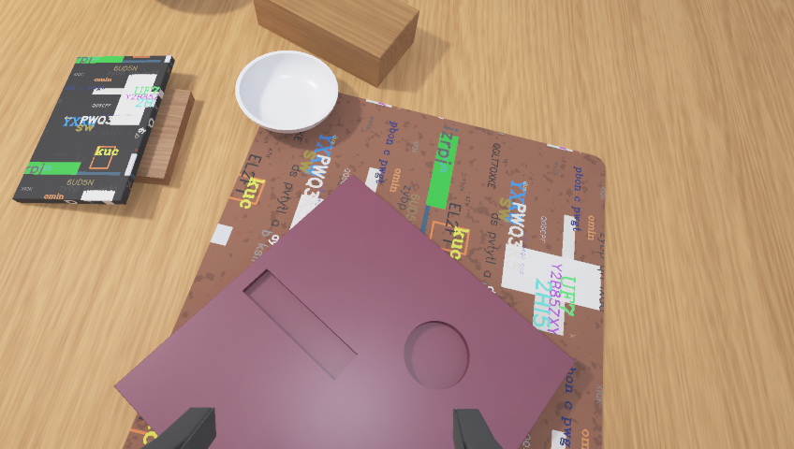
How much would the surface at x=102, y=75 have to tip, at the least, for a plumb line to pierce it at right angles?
10°.

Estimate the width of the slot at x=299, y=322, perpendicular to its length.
2 centimetres.

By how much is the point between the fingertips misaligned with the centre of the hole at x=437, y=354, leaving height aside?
7 centimetres.

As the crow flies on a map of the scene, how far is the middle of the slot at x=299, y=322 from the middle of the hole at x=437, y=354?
9 centimetres.

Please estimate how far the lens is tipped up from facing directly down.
25°.

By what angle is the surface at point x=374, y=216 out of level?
0°.

